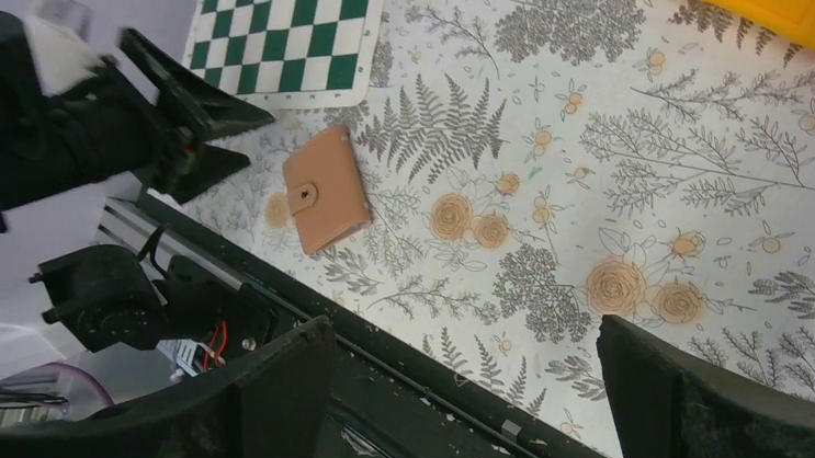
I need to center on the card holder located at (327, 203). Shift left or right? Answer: Going by the photo, left.
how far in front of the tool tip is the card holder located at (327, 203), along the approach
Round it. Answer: 25 cm along the approach axis.
